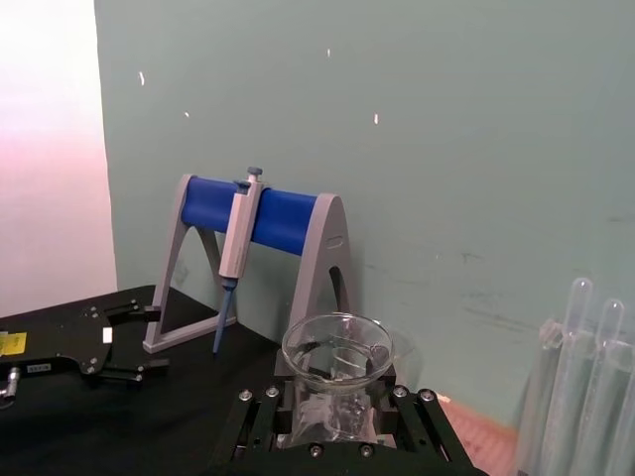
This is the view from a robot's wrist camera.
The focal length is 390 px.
Operator: hey which is further back, the point at 613,54 or the point at 403,462
Robot: The point at 613,54
Operator: Is the point at 92,401 or the point at 203,255 the nearer one?
Robot: The point at 92,401
Operator: Which has the lower depth value, the point at 25,95 or the point at 247,319?
Robot: The point at 247,319
Operator: The point at 203,255 and the point at 25,95: distance?
Robot: 556 mm
Operator: How far does the camera sit from the point at 340,218?
Robot: 429 mm
Operator: Say how far the point at 613,54 is from the point at 340,218.
Robot: 273 mm
Operator: what's the real distance the point at 247,319 to the point at 403,462
Robot: 627 mm
